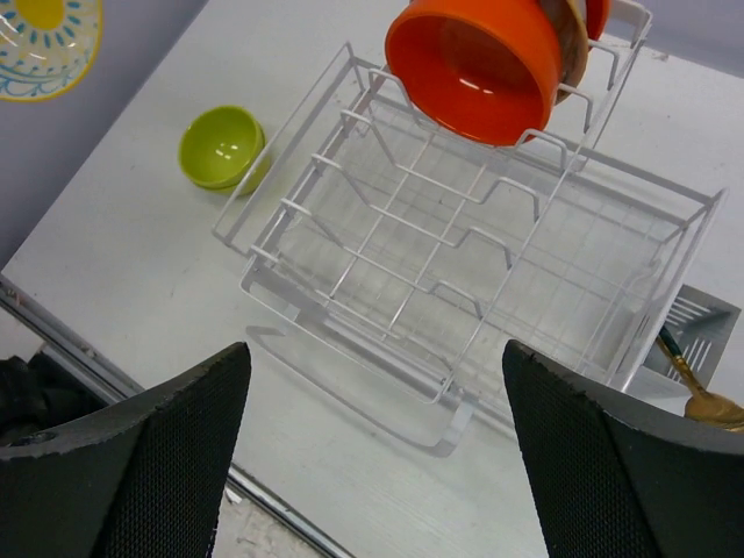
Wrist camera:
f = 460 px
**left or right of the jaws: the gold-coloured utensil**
right

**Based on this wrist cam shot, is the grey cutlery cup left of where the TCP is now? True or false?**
false

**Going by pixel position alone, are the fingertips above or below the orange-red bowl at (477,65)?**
below

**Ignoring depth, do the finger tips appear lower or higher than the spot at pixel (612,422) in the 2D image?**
higher

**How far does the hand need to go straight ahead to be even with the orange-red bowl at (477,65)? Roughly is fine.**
around 21 centimeters

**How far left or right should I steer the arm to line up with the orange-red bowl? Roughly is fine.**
right by 6 centimeters

